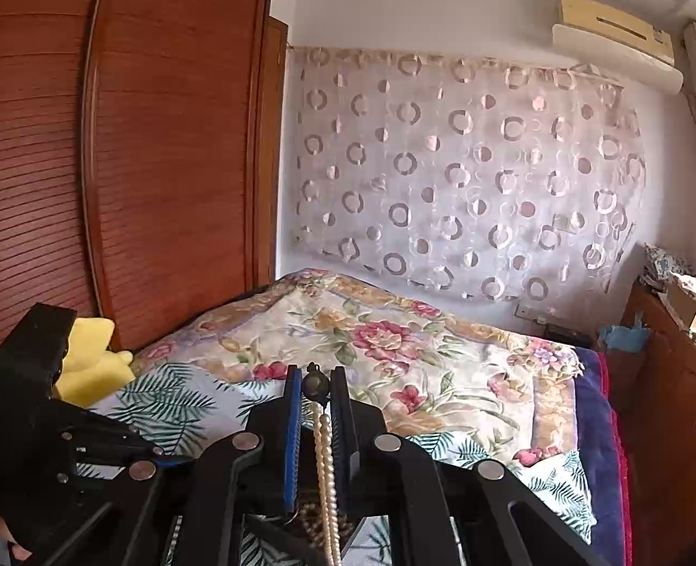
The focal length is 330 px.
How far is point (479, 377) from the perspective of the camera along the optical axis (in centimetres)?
100.0

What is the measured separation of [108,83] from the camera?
23.83 inches

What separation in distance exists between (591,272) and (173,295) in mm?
2139

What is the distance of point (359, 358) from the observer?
3.423ft

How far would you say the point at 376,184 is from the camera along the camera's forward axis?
2042 mm

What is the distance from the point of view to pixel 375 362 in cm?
102.7

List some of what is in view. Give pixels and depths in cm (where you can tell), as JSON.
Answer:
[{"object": "yellow plush", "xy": [93, 363], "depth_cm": 56.3}, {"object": "wooden wardrobe", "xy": [74, 173], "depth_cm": 63.1}, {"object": "cream pearl necklace", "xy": [329, 477]}]

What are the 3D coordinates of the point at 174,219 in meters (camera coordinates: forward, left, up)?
(0.988, 0.573, 0.218)

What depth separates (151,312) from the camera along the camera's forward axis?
979 mm

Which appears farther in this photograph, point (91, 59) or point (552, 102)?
point (552, 102)

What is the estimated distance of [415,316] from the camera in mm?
1345

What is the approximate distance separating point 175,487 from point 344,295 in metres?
1.366

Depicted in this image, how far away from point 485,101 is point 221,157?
1.479 metres

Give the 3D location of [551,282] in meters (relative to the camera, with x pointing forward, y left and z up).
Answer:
(1.734, -1.227, 0.015)

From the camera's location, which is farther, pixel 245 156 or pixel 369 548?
pixel 245 156

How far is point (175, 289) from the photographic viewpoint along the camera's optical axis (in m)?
1.064

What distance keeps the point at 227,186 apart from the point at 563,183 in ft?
5.712

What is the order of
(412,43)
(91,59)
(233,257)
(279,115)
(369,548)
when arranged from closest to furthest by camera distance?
(369,548) < (91,59) < (233,257) < (412,43) < (279,115)
